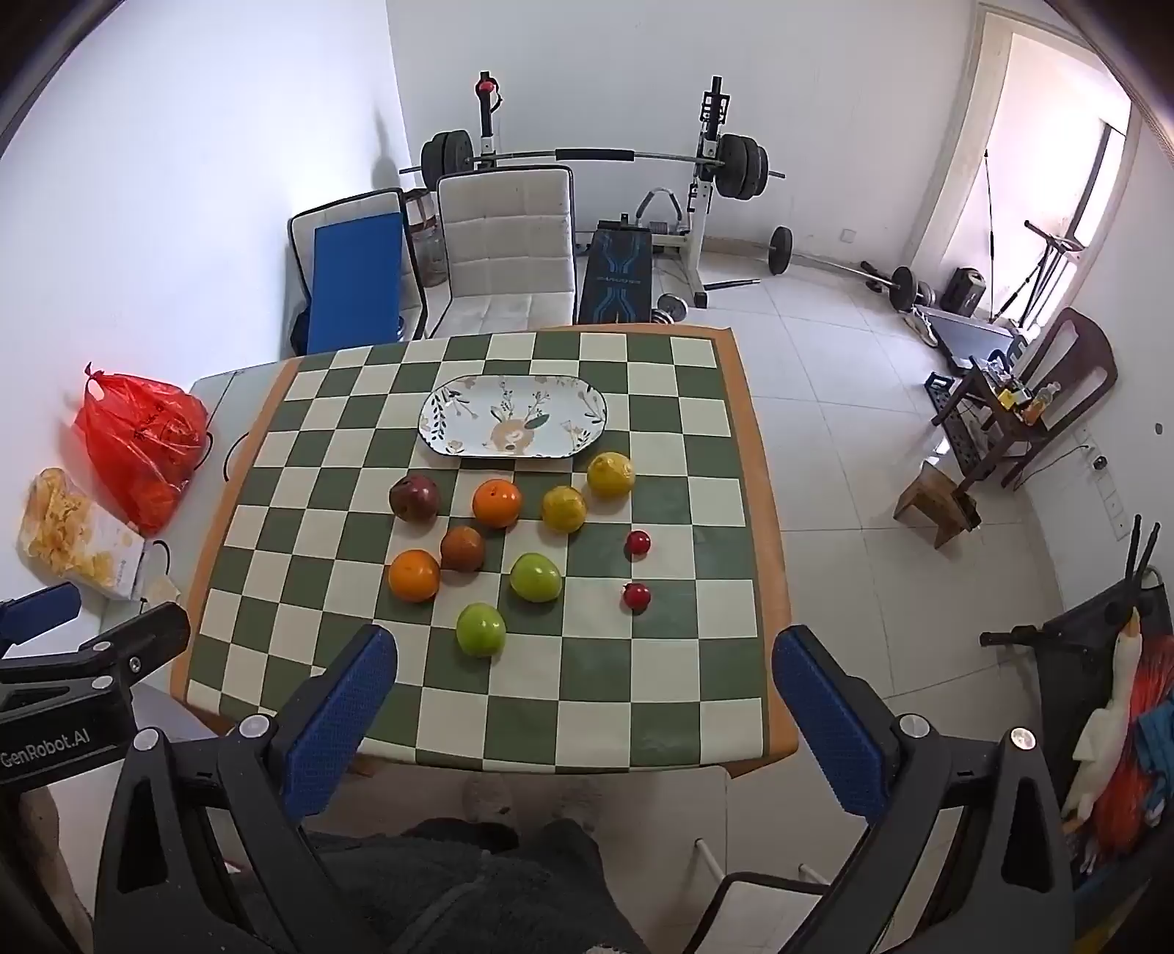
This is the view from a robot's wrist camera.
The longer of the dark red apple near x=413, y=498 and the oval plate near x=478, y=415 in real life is the oval plate.
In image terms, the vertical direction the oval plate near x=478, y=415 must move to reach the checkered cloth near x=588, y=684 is down.
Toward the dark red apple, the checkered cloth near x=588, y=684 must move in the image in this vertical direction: up.
